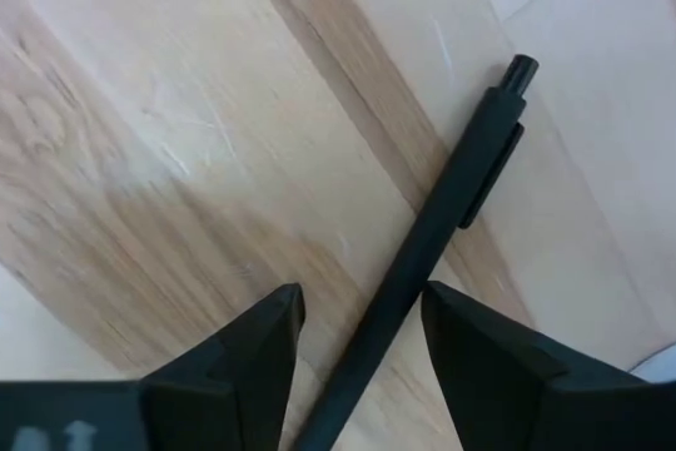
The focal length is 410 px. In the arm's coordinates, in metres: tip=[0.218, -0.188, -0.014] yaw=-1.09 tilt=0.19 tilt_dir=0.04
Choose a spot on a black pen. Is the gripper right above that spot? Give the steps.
Black pen: pixel (433, 226)
Going straight down, the gripper lands at: (356, 300)
Error right in the picture ≈ 0.019 m
Error up in the picture ≈ 0.021 m
Picture right, in the arm's axes = (cos(yaw), sin(yaw)) = (cos(-1.09), sin(-1.09)) = (0.462, -0.887)
Picture up, in the arm's axes = (-sin(yaw), cos(yaw)) = (0.887, 0.462)
Move = error right * picture right + error up * picture up = 0.019 * (0.462, -0.887) + 0.021 * (0.887, 0.462) = (0.027, -0.007) m
Goal = tip + move = (0.218, -0.188) + (0.027, -0.007) = (0.245, -0.195) m
Length of the move = sqrt(0.027^2 + (-0.007)^2) = 0.028 m
Lined up (within 0.02 m)? 0.028 >= 0.02, so no
